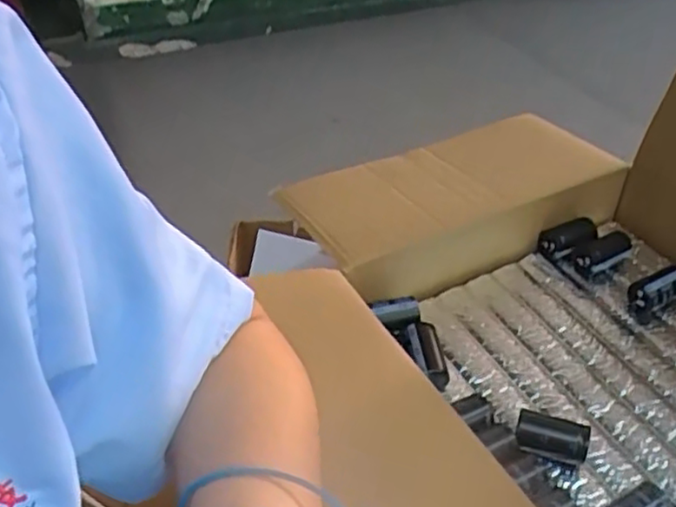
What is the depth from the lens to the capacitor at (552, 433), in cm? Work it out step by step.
Edges: (515, 428), (588, 448)
True size across the view ≈ 5.6 cm
Apparent size = sqrt((588 - 515)^2 + (448 - 428)^2) = 76 px
Focal length ≈ 690 px
Depth = focal length * true size / apparent size = 690 * 5.6 / 76 = 50.8 cm
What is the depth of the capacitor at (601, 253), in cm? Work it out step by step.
Edges: (574, 265), (631, 240)
True size across the view ≈ 6.1 cm
Apparent size = sqrt((631 - 574)^2 + (265 - 240)^2) = 62 px
Depth = focal length * true size / apparent size = 690 * 6.1 / 62 = 67.9 cm
